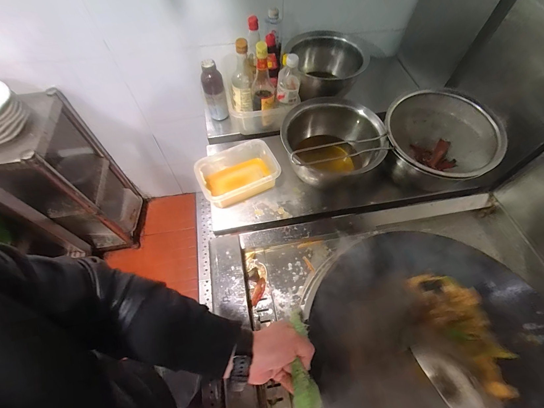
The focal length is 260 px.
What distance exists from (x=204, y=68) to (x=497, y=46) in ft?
2.625

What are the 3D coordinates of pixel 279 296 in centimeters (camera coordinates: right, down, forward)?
(1.7, 22.8, 64.2)

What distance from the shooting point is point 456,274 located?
0.479 m

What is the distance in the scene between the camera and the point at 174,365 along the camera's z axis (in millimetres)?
347

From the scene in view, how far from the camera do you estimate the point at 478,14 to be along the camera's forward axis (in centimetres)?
82.3

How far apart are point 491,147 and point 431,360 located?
55.4cm

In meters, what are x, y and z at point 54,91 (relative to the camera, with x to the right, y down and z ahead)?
(-0.799, -0.413, 0.956)

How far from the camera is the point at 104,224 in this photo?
4.195 feet

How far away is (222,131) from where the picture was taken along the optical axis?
866mm

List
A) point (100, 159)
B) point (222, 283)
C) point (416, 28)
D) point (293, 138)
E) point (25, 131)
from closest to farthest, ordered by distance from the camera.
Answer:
point (222, 283), point (293, 138), point (25, 131), point (416, 28), point (100, 159)

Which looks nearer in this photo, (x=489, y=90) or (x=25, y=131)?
(x=489, y=90)

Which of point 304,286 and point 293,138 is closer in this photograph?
point 304,286

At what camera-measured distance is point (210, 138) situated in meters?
0.866

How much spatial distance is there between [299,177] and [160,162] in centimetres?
102.1

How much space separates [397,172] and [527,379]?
0.482 m

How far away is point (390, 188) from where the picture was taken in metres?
0.786

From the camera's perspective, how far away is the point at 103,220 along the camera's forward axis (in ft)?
4.127

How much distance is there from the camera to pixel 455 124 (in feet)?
2.347

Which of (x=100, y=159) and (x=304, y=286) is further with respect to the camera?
(x=100, y=159)

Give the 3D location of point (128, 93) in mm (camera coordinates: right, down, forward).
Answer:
(-573, -444, 1042)

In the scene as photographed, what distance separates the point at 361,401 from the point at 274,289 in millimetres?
362

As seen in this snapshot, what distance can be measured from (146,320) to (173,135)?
1.126m

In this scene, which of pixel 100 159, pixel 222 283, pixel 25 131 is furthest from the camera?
pixel 100 159
